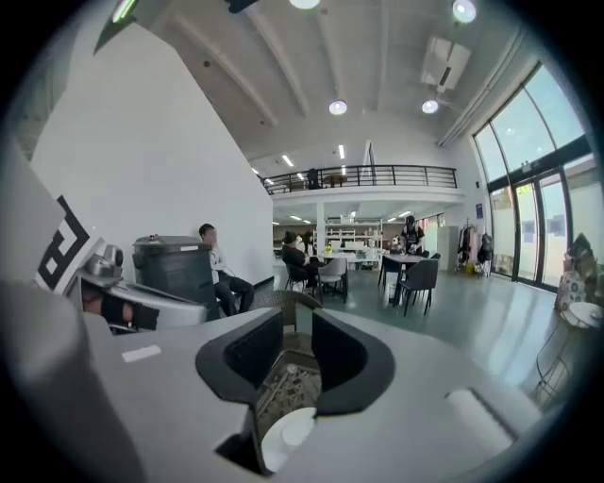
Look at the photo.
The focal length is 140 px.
nearest pick (pixel (196, 283), pixel (361, 263)): pixel (196, 283)
pixel (394, 191) z distance from camera: 3.70 m
Euclidean pixel (361, 263)–pixel (411, 158): 4.06 m
